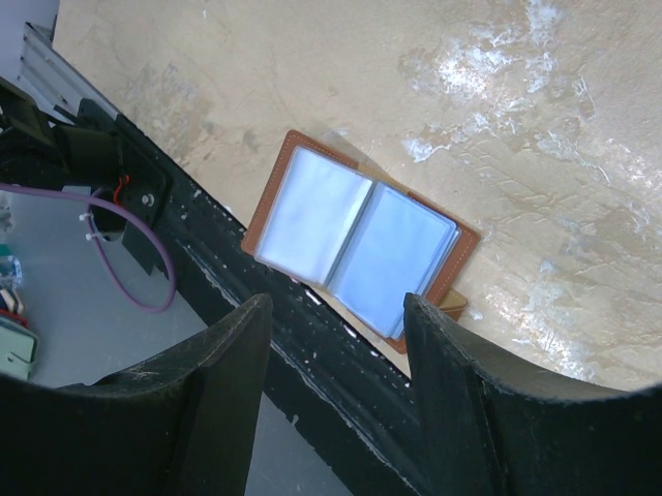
Operator: How far from the camera would you say point (383, 268) is?
Robot: Approximately 0.287 meters
Operator: How far away does point (347, 365) sit from the point where this was shot?
Robot: Approximately 0.323 meters
Operator: the camera and point (72, 28) less than 0.3 meters apart? (Y/N)
Robot: N
Operator: Point (169, 102) to point (495, 362), how far?
Robot: Approximately 0.433 meters
Operator: Which one is farther, camera-wise: point (344, 323) or point (535, 47)?
Robot: Point (344, 323)
Operator: How much is the distance from point (72, 28) to point (535, 47)?
Robot: Approximately 0.555 meters
Operator: Compute the norm of the vector from point (344, 323) to point (347, 365).
Robot: Approximately 0.033 meters
Operator: Where along the depth axis is point (495, 362), counting from the camera?
Robot: Approximately 0.083 meters
